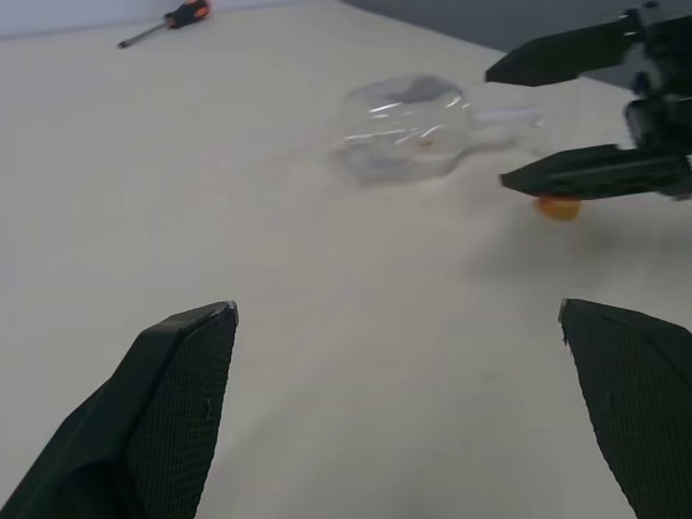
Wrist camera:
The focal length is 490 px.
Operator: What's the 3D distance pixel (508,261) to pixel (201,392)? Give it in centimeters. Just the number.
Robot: 24.8
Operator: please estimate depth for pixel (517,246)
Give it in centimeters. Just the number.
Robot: 30.8
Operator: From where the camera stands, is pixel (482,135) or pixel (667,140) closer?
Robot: pixel (667,140)
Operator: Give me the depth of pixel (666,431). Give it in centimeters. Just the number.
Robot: 6.7
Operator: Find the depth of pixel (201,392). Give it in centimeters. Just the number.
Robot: 8.1
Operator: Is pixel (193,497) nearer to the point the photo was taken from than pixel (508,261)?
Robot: Yes
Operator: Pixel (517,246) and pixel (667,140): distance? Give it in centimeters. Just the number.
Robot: 10.4
